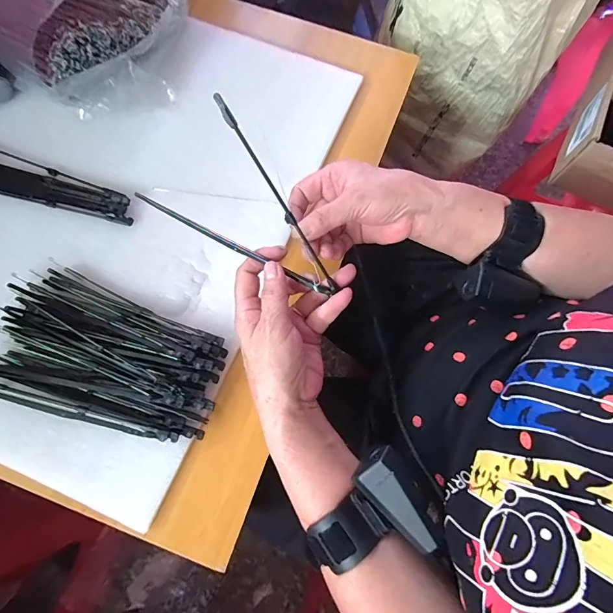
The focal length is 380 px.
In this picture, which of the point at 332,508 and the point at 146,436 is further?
the point at 146,436

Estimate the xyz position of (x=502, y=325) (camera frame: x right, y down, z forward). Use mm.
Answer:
(179, 17, 344)

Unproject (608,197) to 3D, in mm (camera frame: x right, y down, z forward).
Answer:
(373, -135, 468)

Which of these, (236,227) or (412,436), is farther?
(236,227)

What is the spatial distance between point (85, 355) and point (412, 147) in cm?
64.2

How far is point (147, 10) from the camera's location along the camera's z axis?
1.403 ft

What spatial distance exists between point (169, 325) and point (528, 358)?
12.08 inches

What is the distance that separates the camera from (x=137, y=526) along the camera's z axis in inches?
12.85

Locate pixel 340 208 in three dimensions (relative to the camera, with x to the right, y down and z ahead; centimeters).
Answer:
(2.9, -8.4, 32.3)

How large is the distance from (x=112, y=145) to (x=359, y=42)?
0.355m

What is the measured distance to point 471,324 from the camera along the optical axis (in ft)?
1.204

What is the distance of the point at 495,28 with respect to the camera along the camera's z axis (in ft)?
1.587

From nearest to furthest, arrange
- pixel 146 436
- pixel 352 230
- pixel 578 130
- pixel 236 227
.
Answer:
pixel 146 436 → pixel 352 230 → pixel 236 227 → pixel 578 130

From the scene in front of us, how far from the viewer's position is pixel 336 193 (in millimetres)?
350

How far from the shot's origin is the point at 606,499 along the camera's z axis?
0.174 metres

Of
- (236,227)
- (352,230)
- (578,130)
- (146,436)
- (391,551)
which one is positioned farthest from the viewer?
(578,130)

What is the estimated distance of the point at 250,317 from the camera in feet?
1.052

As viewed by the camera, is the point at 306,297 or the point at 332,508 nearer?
the point at 332,508

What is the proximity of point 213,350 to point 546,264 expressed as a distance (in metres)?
0.321

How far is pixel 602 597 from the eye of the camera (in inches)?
6.34

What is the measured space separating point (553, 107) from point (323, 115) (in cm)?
93.3

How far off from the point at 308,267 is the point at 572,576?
0.850 feet

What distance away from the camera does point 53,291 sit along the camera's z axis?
37.4cm
